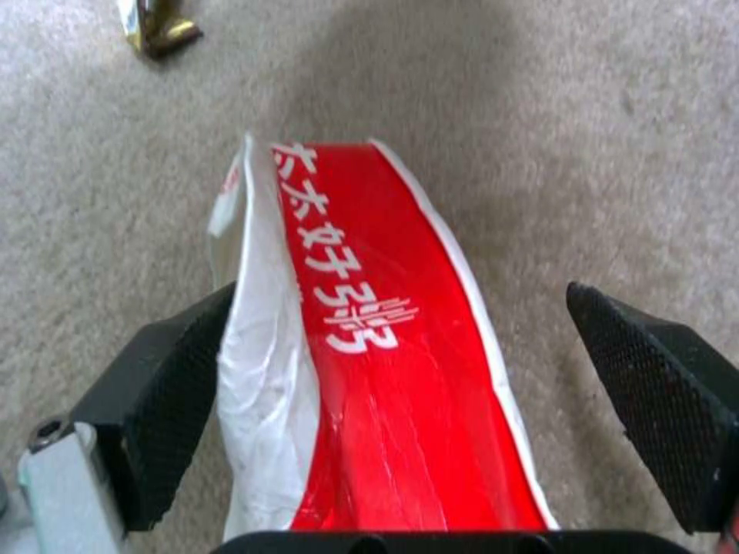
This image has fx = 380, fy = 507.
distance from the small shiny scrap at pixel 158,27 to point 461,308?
roughly 262 mm
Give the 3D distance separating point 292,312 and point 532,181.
They're about 122 mm apart.
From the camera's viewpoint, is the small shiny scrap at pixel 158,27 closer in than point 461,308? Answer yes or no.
No
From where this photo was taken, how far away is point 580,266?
151 mm from the camera.
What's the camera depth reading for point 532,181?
That's 170 mm.
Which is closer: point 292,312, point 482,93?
It looks like point 292,312 is nearer.
